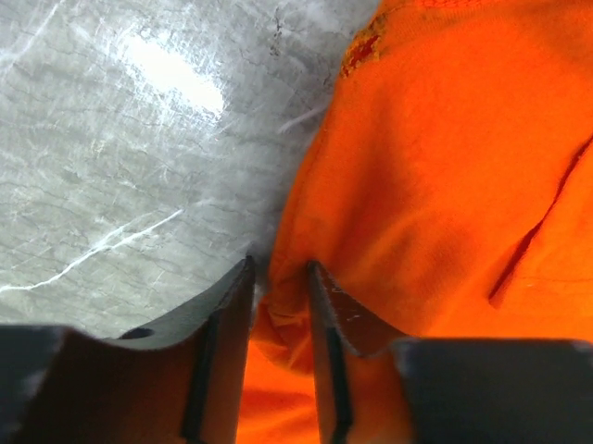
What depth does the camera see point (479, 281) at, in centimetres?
~15.0 cm
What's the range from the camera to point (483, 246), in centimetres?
~13.7 cm
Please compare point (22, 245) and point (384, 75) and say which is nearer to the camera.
point (384, 75)
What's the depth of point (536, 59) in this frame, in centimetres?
~10.8 cm
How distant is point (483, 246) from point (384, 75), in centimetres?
~7.5 cm
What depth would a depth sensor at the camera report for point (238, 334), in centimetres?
~10.7 cm
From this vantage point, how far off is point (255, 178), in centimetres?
~13.1 cm
